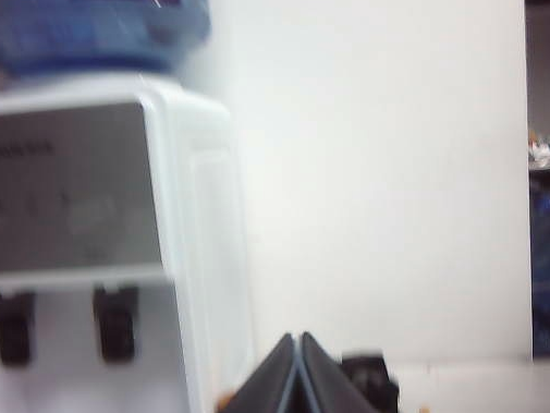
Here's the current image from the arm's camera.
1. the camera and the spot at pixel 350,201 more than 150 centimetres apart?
no
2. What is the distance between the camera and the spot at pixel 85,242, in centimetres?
approx. 43.9 centimetres
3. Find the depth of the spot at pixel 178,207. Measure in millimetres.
approx. 442 millimetres
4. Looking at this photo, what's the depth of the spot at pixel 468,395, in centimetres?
approx. 60.1 centimetres
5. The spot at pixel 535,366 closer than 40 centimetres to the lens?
no
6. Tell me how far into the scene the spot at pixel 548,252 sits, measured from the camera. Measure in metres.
approx. 1.370 metres
